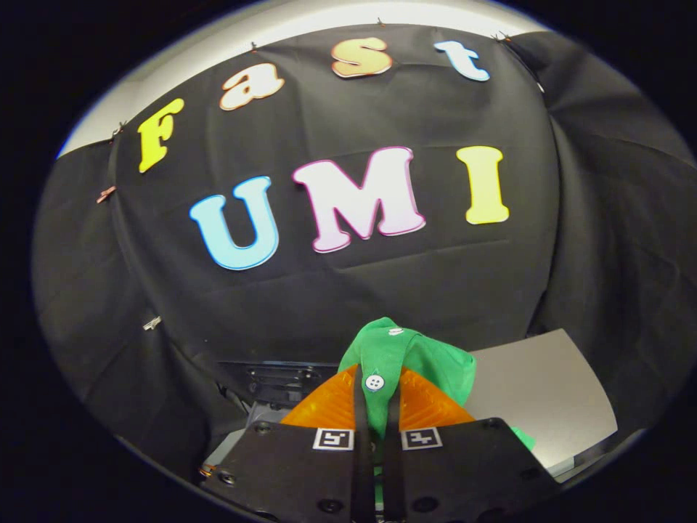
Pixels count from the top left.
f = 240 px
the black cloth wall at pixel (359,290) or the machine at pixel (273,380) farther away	the black cloth wall
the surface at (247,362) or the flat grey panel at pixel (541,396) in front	the flat grey panel at pixel (541,396)
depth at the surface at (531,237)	67.0 cm
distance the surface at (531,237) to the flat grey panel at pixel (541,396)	67.5 cm
